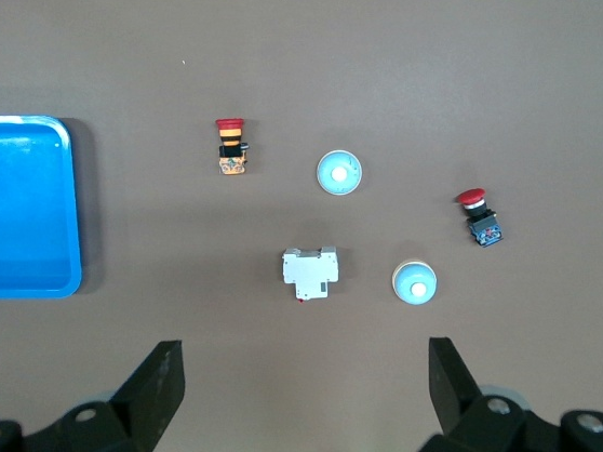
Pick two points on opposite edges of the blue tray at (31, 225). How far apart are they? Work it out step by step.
True size ≈ 26.6 cm
Edges: (32, 116), (32, 297)
Size in pixels = 297 − 116 = 181 px
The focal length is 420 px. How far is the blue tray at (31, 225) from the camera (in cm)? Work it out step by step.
Distance from the camera = focal length × true size / size in pixels = 420 × 26.6 / 181 = 61.7 cm
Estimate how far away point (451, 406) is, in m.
0.120
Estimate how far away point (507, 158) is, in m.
0.597
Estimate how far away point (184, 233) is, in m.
0.622
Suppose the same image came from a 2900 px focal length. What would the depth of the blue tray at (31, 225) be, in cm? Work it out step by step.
Distance from the camera = focal length × true size / size in pixels = 2900 × 26.6 / 181 = 426.2 cm
